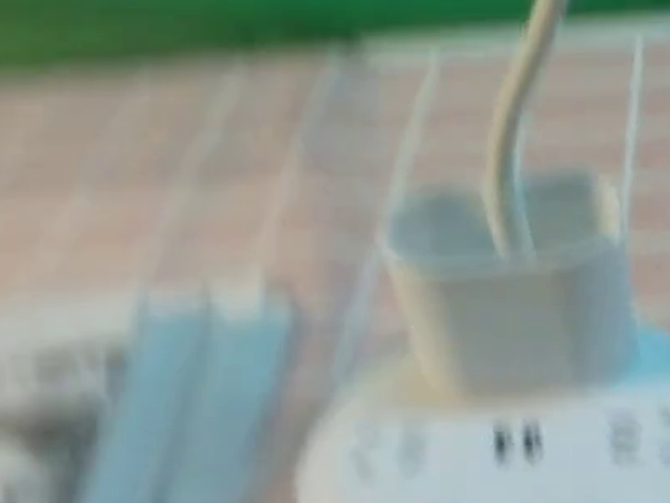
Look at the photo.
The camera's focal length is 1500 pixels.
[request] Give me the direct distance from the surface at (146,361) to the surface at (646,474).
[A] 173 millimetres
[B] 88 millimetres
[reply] A
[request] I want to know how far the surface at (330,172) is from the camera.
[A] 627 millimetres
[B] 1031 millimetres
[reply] A
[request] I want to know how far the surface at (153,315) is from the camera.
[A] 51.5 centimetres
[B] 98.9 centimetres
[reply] A
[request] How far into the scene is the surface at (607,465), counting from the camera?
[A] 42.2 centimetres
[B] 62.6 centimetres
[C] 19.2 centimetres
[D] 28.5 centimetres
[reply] A
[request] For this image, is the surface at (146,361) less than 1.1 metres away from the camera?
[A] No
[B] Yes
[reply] B
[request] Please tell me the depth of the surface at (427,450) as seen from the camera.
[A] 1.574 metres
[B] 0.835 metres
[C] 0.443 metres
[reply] C
